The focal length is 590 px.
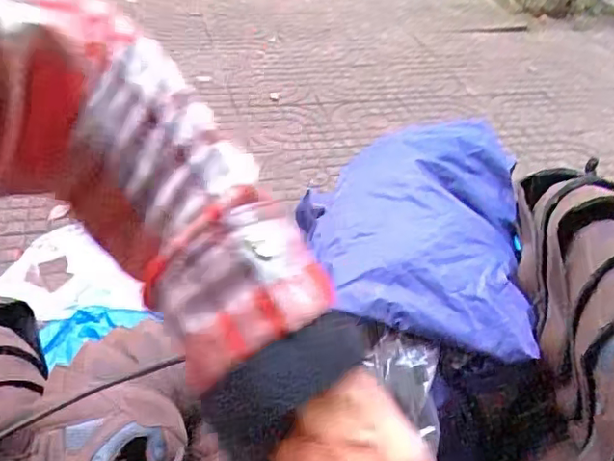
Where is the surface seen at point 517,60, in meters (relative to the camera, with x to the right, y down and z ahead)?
(0.797, -0.646, 2.223)

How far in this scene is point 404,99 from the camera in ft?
6.116

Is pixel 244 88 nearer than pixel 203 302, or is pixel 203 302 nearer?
pixel 203 302

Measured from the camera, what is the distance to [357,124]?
1.711 metres

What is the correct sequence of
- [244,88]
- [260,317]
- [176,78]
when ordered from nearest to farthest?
[260,317] → [176,78] → [244,88]

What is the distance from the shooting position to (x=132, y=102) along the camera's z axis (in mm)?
212

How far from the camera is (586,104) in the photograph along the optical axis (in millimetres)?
1937

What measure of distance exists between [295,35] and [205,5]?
1.539 feet

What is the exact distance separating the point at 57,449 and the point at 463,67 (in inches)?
76.39

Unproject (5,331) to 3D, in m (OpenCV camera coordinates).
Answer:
(-0.387, 0.129, 0.750)

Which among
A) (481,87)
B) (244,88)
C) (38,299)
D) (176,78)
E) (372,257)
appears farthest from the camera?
(481,87)

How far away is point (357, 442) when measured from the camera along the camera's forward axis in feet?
0.656

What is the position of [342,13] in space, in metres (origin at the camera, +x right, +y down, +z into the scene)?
(0.156, -0.946, 2.561)

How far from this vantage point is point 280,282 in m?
0.206

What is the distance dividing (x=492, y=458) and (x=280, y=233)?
0.575 metres

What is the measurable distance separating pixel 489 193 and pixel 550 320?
0.758 feet

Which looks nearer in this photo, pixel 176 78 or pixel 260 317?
pixel 260 317

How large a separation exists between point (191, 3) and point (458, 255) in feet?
7.289

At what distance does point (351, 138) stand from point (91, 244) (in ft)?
2.758

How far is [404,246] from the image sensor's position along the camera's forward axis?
2.107ft

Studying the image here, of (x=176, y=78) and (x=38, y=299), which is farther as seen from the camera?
(x=38, y=299)

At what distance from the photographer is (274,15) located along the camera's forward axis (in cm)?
235.9

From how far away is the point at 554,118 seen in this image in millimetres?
1867
